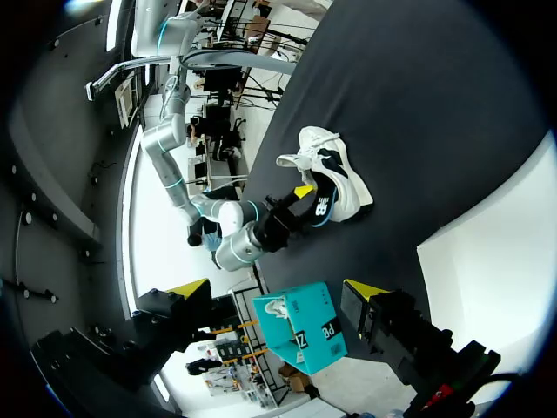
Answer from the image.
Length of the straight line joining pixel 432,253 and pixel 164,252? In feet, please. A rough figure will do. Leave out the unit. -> 12
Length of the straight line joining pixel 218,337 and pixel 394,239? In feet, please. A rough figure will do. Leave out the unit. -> 11
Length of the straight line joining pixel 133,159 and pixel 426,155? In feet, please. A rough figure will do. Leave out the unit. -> 15
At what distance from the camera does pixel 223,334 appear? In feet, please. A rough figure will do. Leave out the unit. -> 8
